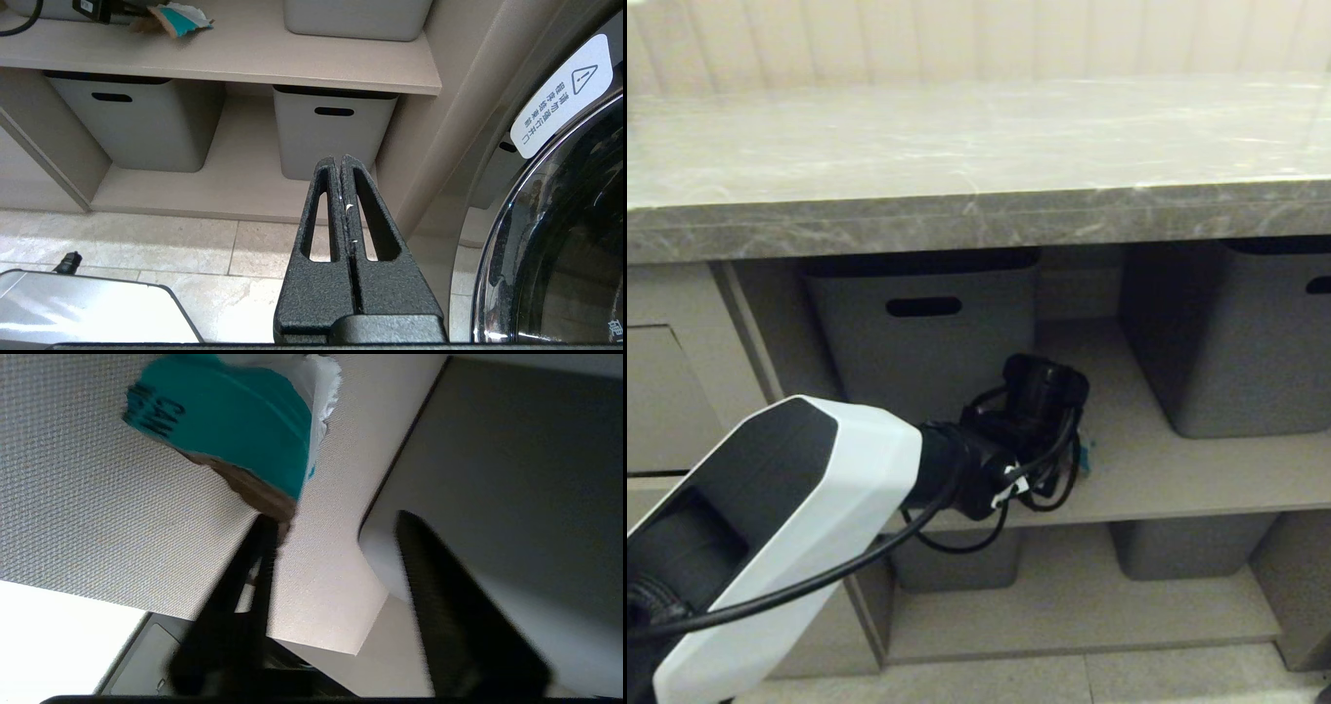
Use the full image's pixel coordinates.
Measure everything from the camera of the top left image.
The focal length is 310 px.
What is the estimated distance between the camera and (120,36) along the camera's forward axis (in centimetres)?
52.3

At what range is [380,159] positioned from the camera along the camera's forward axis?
2.833 feet

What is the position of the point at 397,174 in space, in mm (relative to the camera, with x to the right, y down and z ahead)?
(191, -6, 712)

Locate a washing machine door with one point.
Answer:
[560, 242]

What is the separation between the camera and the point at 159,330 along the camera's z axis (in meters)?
0.44

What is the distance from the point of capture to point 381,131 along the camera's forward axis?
728mm

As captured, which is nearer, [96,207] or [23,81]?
[23,81]

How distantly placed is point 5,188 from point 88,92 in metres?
0.31

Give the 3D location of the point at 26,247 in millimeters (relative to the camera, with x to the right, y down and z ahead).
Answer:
(-713, 176, 761)

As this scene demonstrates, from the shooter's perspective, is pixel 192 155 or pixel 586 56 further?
pixel 192 155

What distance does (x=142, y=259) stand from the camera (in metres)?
0.76

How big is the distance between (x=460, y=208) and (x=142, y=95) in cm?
63.9

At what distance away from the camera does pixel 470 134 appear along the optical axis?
0.49 m

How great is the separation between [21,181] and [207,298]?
18.88 inches

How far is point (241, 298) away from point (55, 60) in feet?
1.86

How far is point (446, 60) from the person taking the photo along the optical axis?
491 mm

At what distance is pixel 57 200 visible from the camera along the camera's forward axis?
0.74 m
